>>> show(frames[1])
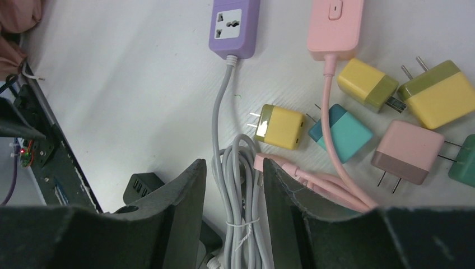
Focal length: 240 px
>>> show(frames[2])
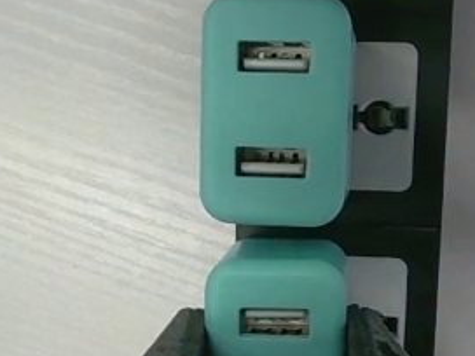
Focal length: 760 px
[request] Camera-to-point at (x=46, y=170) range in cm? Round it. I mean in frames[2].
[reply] 22 centimetres.
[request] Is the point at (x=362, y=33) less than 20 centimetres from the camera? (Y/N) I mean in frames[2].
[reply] Y
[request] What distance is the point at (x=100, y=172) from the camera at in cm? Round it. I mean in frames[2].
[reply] Its depth is about 22 centimetres.
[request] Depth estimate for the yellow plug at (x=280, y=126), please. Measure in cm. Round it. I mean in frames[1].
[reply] Its depth is about 25 centimetres.
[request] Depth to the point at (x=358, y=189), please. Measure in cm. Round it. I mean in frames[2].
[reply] Its depth is about 17 centimetres.
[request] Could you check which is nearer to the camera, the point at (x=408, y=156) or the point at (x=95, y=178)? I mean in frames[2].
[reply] The point at (x=408, y=156) sits closer.
